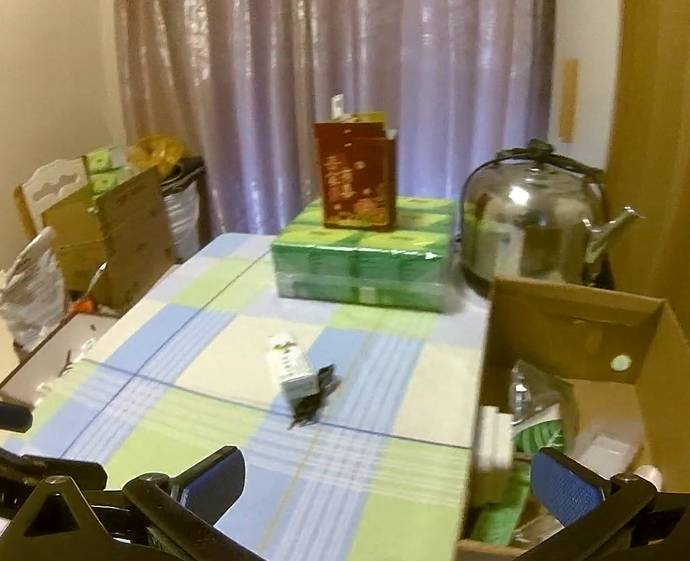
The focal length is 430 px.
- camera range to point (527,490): 29.9 cm
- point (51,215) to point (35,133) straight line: 65.4 cm
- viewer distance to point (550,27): 119.7 cm
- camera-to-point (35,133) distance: 149.5 cm
